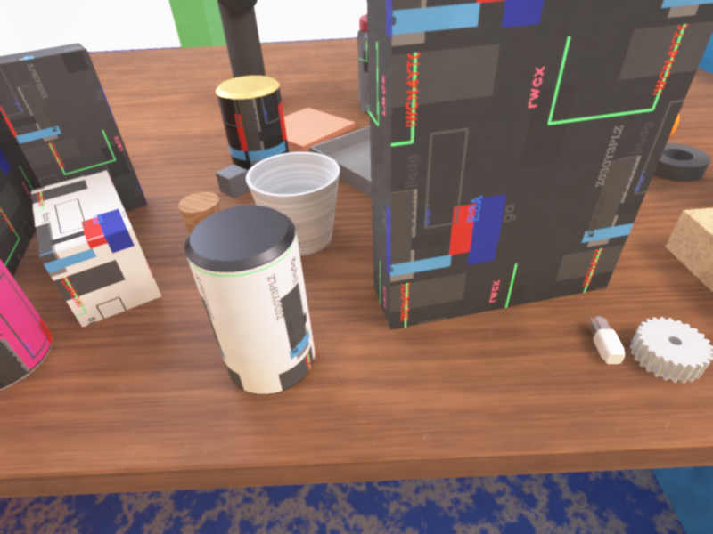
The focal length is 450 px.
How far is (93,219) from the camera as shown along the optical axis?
1.223ft

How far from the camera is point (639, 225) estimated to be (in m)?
0.46

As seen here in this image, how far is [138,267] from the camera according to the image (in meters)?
0.38

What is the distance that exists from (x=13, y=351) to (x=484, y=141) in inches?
14.17

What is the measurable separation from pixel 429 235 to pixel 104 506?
1119mm

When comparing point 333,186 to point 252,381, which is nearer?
point 252,381

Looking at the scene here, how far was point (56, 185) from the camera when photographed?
1.387 ft

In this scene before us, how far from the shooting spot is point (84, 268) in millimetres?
358

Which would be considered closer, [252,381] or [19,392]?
[252,381]

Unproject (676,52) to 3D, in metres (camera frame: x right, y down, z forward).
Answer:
(0.190, -0.128, 0.267)

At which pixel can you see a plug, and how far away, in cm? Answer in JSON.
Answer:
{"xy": [606, 341], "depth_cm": 33.0}

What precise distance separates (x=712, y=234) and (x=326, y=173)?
344mm

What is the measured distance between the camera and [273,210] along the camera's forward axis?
0.29m

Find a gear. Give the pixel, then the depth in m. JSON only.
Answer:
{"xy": [671, 350], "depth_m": 0.316}

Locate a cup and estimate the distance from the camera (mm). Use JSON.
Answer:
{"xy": [304, 206], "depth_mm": 402}

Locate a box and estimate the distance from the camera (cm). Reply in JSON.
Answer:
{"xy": [65, 119], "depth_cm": 44.7}

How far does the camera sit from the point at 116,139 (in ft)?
1.58

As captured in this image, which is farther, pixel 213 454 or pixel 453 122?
pixel 213 454

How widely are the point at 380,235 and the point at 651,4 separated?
0.21m

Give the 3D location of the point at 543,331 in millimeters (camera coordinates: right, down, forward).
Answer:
(148, 51, 358)

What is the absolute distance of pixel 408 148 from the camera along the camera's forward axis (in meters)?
0.27
